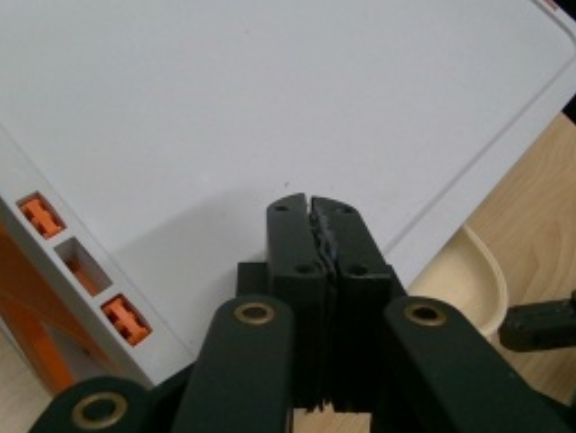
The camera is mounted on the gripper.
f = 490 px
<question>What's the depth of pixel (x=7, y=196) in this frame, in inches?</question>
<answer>3.6 inches.</answer>
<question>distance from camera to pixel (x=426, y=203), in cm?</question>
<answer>14.0 centimetres.</answer>
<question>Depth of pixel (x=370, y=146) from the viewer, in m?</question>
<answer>0.142 metres.</answer>
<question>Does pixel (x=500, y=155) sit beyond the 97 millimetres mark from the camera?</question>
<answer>Yes.</answer>
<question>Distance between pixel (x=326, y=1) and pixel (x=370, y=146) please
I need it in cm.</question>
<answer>6.1 centimetres.</answer>
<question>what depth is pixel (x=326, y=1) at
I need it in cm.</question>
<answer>16.9 centimetres.</answer>
